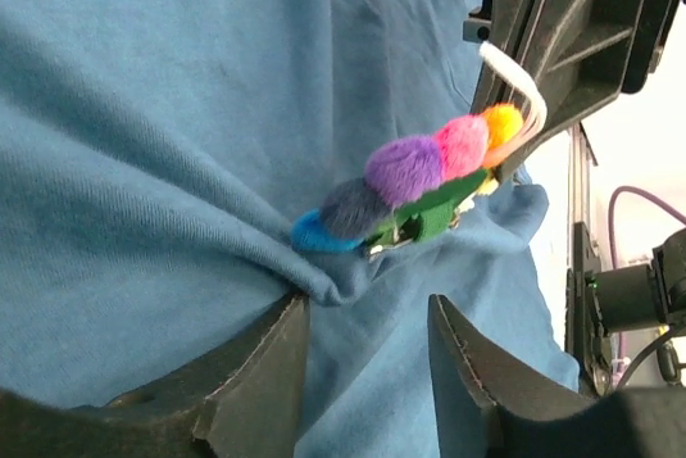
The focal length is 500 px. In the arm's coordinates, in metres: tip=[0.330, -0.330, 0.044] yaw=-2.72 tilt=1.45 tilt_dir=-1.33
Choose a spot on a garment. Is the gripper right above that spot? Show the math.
Garment: pixel (182, 82)
Spot straight below the gripper: (315, 319)
Gap right in the image ≈ -0.061 m
Gap up in the image ≈ 0.052 m
Image right, in the arm's axes = (cos(yaw), sin(yaw)) = (cos(-2.72), sin(-2.72)) = (-0.912, -0.409)
Image up, in the arm's axes = (-sin(yaw), cos(yaw)) = (0.409, -0.912)
Move = gap right × image right + gap up × image up = -0.061 × (-0.912, -0.409) + 0.052 × (0.409, -0.912) = (0.077, -0.022) m
Goal = tip + move = (0.330, -0.330) + (0.077, -0.022) = (0.407, -0.352) m
Distance to move = √(0.077² + (-0.022)²) = 0.080 m
Lined up (within 0.02 m)? 0.080 ≥ 0.02, so no
